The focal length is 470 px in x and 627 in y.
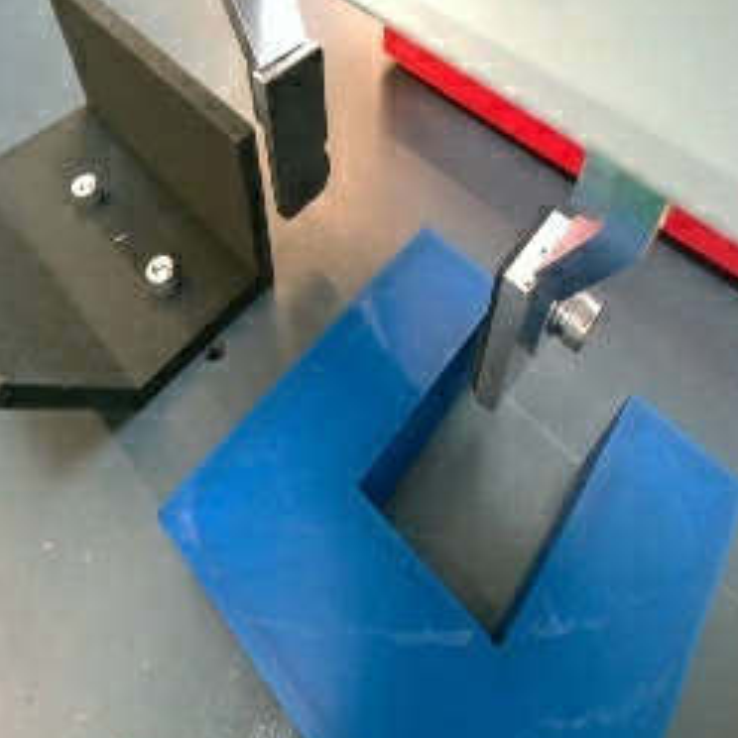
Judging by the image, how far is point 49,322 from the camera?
140 millimetres

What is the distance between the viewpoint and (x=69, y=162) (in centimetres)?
19.1

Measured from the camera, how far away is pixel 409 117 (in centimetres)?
22.4

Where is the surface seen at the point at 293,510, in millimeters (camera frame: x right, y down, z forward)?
(-17, 24, 105)

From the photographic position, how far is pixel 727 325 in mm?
174

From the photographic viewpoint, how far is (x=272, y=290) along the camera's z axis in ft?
0.570

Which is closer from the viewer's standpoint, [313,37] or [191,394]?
[191,394]

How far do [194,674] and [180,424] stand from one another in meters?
0.057

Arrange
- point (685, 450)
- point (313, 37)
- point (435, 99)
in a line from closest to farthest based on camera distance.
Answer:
point (685, 450), point (435, 99), point (313, 37)

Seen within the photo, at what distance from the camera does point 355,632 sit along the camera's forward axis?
0.308ft

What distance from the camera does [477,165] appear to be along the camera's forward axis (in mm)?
211

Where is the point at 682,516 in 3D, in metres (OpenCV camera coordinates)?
(0.073, 0.026, 0.108)

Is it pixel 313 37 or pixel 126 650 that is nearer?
pixel 126 650

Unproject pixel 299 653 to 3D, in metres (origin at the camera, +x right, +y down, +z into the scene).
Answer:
(-0.014, 0.043, 0.092)

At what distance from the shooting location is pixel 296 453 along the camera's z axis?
111 millimetres

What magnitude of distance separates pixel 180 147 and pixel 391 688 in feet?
0.476

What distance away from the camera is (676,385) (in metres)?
0.161

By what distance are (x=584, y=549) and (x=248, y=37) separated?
0.464 ft

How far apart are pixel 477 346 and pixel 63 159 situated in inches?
7.09

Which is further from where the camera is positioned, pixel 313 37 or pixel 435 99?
pixel 313 37

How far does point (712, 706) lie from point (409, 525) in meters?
0.083

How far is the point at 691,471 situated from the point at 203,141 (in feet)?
0.506

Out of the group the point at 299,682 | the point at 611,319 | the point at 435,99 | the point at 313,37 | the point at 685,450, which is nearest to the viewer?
the point at 299,682
